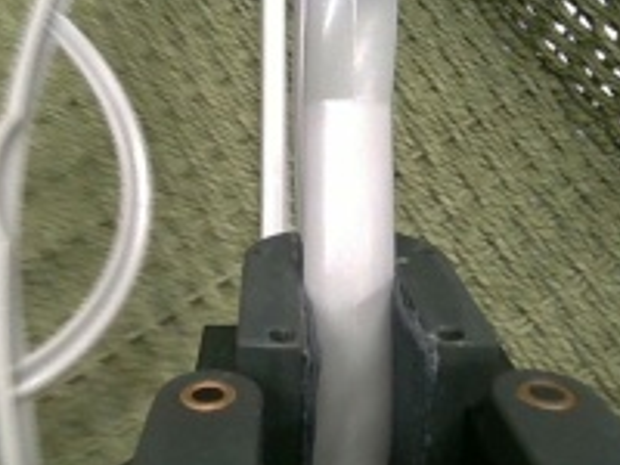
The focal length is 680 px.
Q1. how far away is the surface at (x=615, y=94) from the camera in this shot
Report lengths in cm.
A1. Somewhere near 23.9cm.

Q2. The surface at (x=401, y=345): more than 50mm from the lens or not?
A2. yes

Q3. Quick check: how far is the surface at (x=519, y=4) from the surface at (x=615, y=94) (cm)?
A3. I get 5.1cm.

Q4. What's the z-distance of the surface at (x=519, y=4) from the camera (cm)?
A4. 26.0cm from the camera.

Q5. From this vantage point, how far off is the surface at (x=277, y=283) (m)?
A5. Maybe 0.093m.

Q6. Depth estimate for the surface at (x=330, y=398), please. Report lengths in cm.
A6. 9.1cm, roughly.

